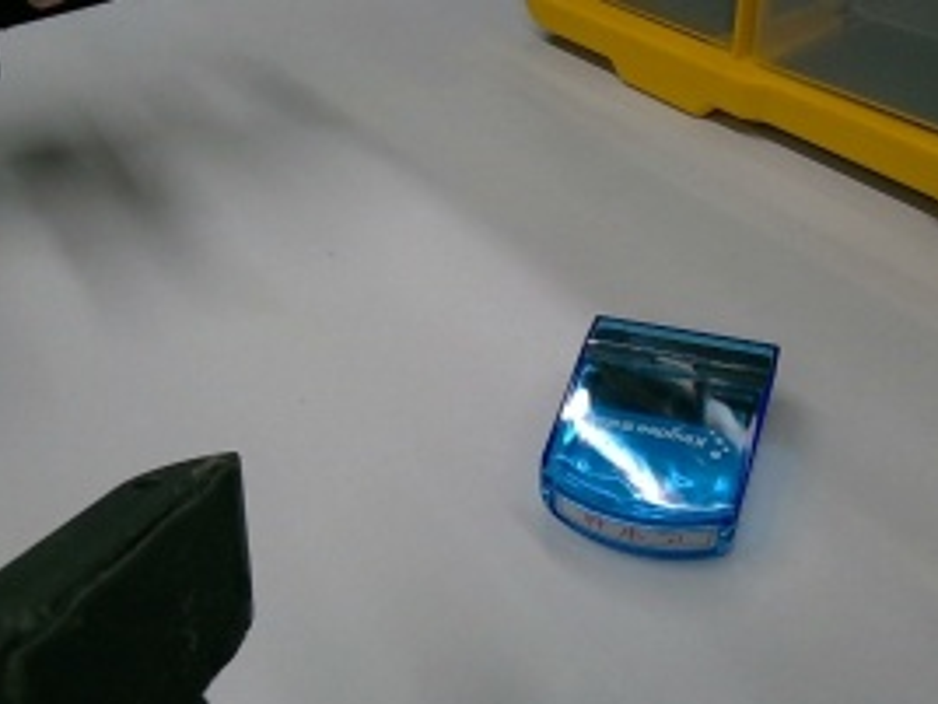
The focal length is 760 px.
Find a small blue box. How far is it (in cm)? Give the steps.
Pixel: (649, 457)
Opposite edges: (561, 412), (751, 461)
Size in the image = sqrt((751 - 561)^2 + (461 - 412)^2) = 196 px
Real size ≈ 4.6 cm
Depth = focal length * real size / size in the image = 760 * 4.6 / 196 = 17.8 cm
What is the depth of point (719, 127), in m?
0.314
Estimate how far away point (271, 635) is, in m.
0.175
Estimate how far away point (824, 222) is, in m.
0.264
